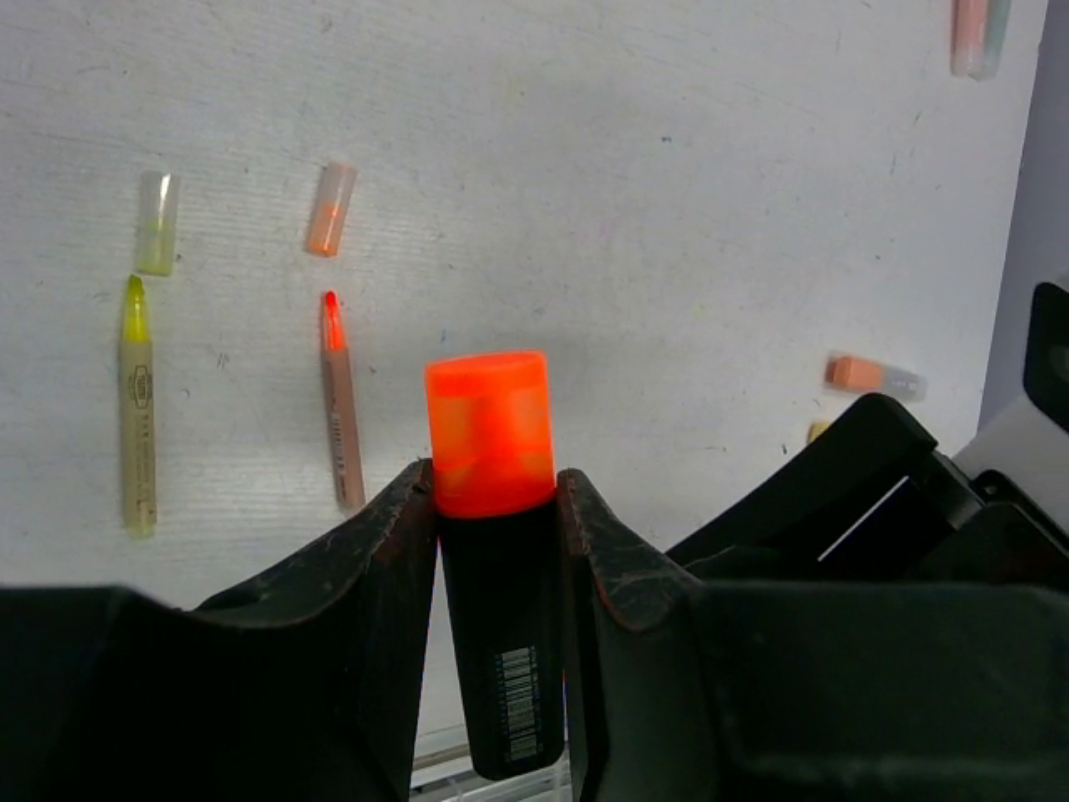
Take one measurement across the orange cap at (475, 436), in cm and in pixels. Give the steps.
True size ≈ 2.5 cm
Opposite edges: (431, 440), (549, 430)
Size in pixels = √((549 − 431)² + (440 − 430)²) = 118 px
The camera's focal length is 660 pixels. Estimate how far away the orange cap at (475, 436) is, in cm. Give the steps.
Depth = focal length × true size / size in pixels = 660 × 2.5 / 118 = 14.0 cm
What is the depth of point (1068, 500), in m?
0.148
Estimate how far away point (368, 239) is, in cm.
30.3
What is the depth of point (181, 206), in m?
0.263
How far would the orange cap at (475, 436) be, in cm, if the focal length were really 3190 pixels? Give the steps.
Depth = focal length × true size / size in pixels = 3190 × 2.5 / 118 = 67.6 cm
